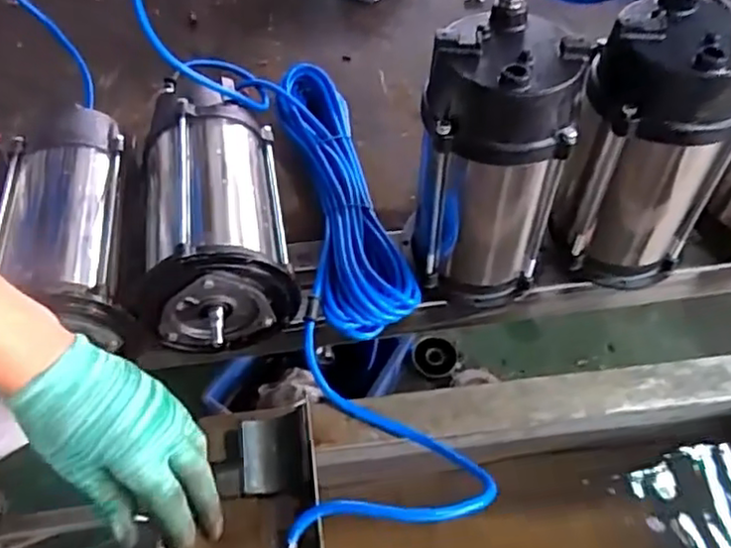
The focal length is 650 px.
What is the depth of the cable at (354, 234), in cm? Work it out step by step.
Endpoints: (283, 75), (384, 330)
Physical size ≈ 30.1 cm
Apparent size = √((384 - 283)² + (330 - 75)²) = 274 px
Depth = focal length × physical size / apparent size = 650 × 30.1 / 274 = 71.4 cm
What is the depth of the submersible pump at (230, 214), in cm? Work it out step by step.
Endpoints: (197, 84), (195, 352)
Physical size ≈ 26.3 cm
Apparent size = √((197 - 195)² + (352 - 84)²) = 268 px
Depth = focal length × physical size / apparent size = 650 × 26.3 / 268 = 63.8 cm
